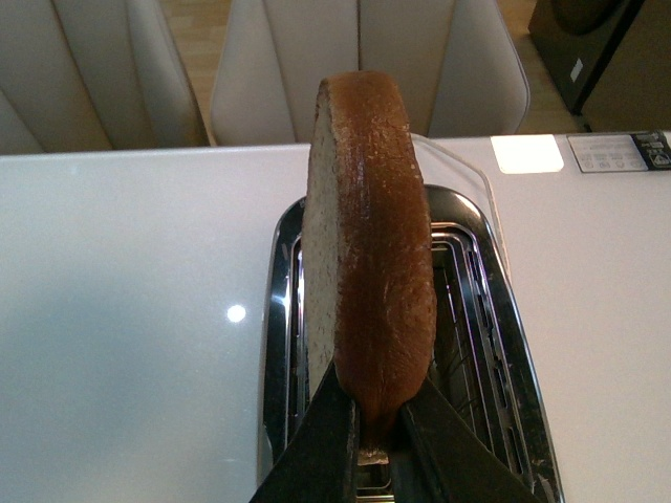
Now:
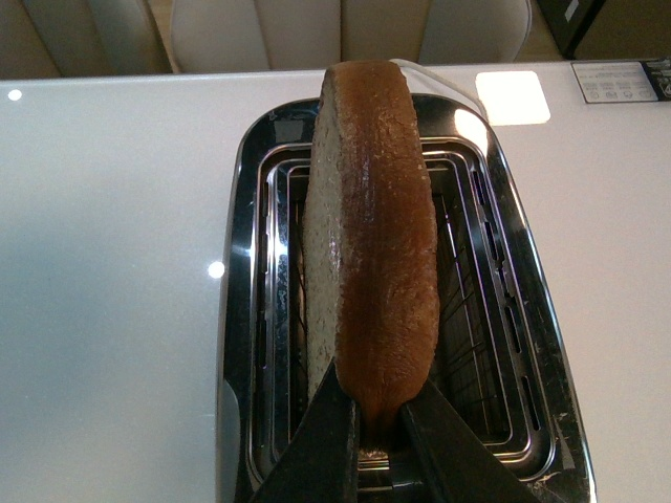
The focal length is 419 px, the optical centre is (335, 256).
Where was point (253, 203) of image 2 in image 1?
[287, 277]
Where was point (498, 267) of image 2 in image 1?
[488, 334]
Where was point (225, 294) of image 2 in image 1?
[264, 355]
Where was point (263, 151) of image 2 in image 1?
[295, 234]
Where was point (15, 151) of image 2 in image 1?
[74, 215]
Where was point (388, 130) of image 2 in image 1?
moved
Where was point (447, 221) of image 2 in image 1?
[448, 291]
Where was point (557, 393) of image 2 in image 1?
[536, 442]
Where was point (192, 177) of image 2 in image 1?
[226, 239]
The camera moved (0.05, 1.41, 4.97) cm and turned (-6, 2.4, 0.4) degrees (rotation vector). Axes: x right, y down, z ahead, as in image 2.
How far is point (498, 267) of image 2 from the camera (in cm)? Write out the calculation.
Match in image 1: (488, 334)
Lens distortion: small
Corrected for the turn = (488, 334) rotated by (6, -2.4, -0.4) degrees = (467, 288)
Shift in x = 467 - 498 = -31 px
Pixels from centre = 467 - 335 = 132 px
Depth = (focal length * move right - pixels from centre * move ahead) / shift = (419 * 0.05 - 132 * 4.97) / (-31) = (20.95 - 656.04) / (-31) = -635.09 / (-31) = 20.5 cm
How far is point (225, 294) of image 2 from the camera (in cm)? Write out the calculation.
Match in image 1: (264, 355)
Lens distortion: small
Corrected for the turn = (264, 355) rotated by (6, -2.4, -0.4) degrees = (248, 311)
Shift in x = 248 - 225 = 23 px
Pixels from centre = 248 - 335 = -87 px
Depth = (focal length * move right - pixels from centre * move ahead) / shift = (419 * 0.05 - (-87) * 4.97) / 23 = (20.95 - (-432.39)) / 23 = 453.34 / 23 = 19.7 cm
